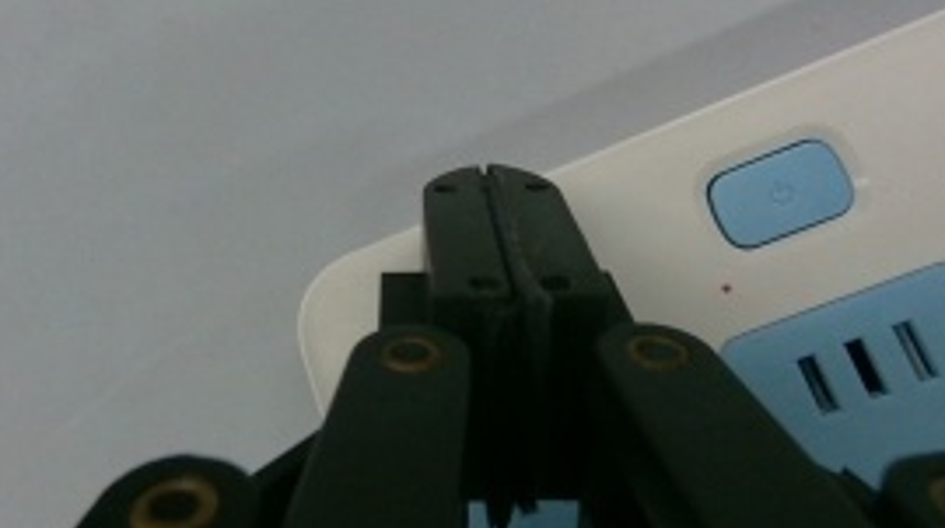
[request] How far away from the viewer does the power strip at (922, 180) sit? (in inches) A rough figure will do. Return JSON.
[reply] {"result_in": 4}
[request] Test: the blue button at (785, 190) width greater than 1 inch? Return JSON.
[reply] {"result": false}
[request] Please report the distance between the lens and the blue button at (785, 190). (in inches) A rough figure will do. Return JSON.
[reply] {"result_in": 4}
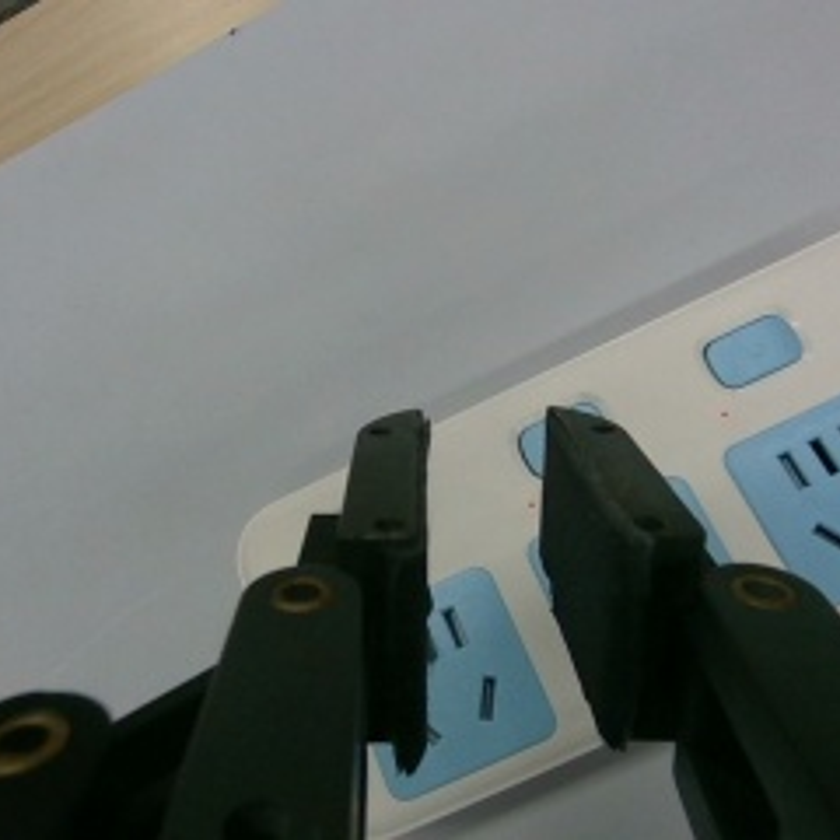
[request] How far away from the viewer does the blue button at (761, 348) sit? (in inches) A rough figure will do. Return JSON.
[reply] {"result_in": 6}
